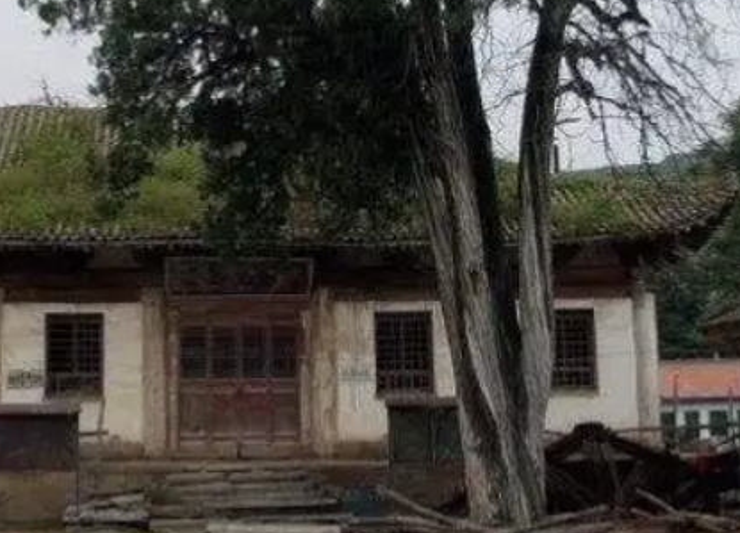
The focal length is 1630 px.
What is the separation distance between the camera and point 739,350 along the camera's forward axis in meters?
24.9

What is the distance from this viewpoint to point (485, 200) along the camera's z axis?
1845 centimetres

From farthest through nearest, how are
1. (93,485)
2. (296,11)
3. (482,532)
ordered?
(93,485), (296,11), (482,532)

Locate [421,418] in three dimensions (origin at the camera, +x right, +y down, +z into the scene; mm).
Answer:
(730, 2203, 24336)

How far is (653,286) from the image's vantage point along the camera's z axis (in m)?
28.4

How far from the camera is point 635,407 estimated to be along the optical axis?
2784cm

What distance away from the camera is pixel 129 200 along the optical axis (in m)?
26.3

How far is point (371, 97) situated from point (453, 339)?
9.12 ft

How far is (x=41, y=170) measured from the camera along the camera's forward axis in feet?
94.0

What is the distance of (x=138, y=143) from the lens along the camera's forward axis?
19.4 m

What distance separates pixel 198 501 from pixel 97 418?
2.72 metres

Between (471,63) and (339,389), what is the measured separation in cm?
1011

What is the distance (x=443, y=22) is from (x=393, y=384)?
1102cm

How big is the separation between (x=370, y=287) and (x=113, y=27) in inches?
415

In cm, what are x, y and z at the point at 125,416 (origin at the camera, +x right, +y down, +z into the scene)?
(-401, 247, 2673)

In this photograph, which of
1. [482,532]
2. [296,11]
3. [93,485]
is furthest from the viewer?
[93,485]

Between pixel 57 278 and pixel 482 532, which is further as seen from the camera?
pixel 57 278

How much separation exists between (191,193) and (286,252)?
7.06ft

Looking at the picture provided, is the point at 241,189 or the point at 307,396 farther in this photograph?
the point at 307,396

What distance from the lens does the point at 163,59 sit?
18166 millimetres

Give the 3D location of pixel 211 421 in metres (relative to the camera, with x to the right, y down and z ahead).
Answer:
(-2.61, 2.55, 26.92)

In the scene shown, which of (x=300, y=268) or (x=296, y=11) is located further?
(x=300, y=268)

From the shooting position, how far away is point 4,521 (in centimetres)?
2445
